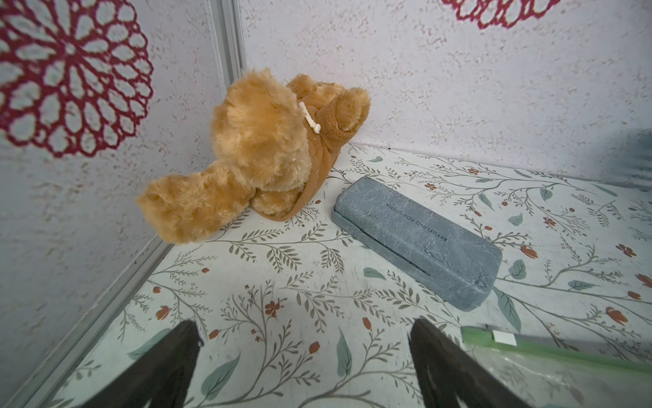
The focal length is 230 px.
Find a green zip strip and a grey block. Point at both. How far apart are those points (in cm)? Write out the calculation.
Green zip strip: at (478, 337), depth ≈ 19.0 cm
Grey block: at (449, 259), depth ≈ 20.7 cm
Offset in the image plane ≈ 5.9 cm
Depth offset = 20.7 - 19.0 = 1.7 cm
Distance = √(offset in the image plane² + depth offset²) = √(5.9² + 1.7²) = 6.1 cm
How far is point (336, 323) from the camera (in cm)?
19.7
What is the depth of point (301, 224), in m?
0.277
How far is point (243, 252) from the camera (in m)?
0.248
